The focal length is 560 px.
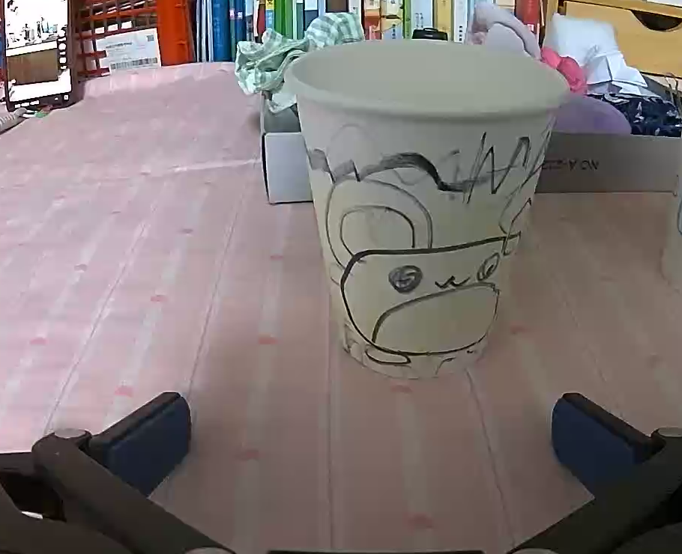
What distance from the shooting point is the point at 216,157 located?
1.060 feet

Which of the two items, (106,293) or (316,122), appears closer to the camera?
(316,122)

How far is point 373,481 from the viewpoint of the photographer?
142 mm

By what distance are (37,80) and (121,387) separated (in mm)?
427

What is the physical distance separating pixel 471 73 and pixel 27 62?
47.6 cm

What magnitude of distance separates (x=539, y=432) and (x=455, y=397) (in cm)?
2.8

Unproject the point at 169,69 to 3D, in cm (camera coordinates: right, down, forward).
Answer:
(-17.0, -20.1, 50.5)

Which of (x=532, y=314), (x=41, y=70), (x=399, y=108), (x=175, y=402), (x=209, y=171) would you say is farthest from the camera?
(x=41, y=70)

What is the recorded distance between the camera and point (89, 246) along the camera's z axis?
0.244 meters

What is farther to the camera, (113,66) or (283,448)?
(113,66)

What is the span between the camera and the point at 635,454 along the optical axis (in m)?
0.096

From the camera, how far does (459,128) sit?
0.120m

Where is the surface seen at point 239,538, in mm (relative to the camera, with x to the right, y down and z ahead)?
(-26, 65, 127)

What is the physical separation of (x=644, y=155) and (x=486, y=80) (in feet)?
0.536

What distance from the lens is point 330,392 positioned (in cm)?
16.9

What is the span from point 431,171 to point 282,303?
96mm

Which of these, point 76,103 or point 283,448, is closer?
point 283,448

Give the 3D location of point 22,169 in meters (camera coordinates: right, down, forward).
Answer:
(-0.218, -0.071, 0.331)

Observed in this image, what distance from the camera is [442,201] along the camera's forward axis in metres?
0.132

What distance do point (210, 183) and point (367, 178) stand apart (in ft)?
0.590

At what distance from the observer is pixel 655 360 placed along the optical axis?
171 mm

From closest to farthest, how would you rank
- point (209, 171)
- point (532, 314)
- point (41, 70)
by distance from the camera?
point (532, 314), point (209, 171), point (41, 70)

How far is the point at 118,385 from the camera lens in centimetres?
17.1
